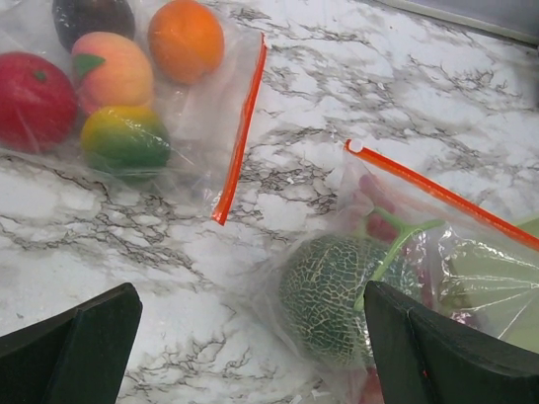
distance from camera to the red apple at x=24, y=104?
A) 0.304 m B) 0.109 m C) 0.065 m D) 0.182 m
A

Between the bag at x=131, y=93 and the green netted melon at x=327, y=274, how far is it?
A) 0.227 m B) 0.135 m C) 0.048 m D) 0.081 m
A

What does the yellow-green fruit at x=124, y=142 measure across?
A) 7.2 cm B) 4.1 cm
A

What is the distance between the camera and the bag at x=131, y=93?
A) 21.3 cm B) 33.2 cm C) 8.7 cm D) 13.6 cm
B

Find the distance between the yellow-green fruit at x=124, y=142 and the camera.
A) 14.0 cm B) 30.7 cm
B

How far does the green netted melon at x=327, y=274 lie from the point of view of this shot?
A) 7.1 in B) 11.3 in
B

